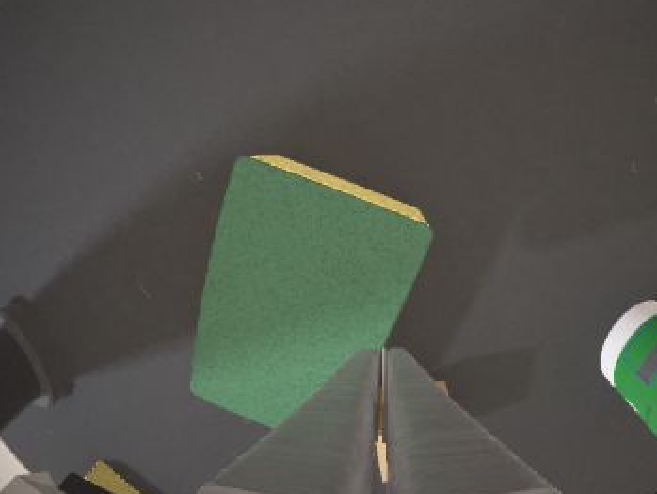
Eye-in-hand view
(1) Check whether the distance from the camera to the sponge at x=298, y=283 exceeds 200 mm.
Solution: no
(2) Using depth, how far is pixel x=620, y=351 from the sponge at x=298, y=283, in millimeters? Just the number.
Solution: 162
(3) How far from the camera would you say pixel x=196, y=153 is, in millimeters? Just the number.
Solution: 145
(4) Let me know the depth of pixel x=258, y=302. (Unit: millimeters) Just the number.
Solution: 116
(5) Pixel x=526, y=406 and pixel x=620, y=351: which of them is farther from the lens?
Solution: pixel x=526, y=406
